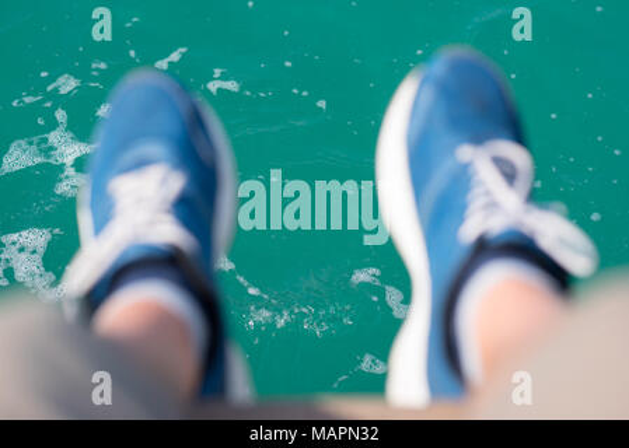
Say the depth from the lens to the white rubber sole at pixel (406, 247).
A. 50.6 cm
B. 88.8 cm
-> B
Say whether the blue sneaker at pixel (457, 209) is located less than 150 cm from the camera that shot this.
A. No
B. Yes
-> B
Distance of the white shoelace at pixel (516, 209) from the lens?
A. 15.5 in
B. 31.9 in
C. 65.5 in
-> B
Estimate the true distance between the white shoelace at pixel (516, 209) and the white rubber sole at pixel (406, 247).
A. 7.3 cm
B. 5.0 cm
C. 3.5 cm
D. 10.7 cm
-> D
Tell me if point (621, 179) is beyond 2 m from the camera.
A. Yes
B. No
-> B
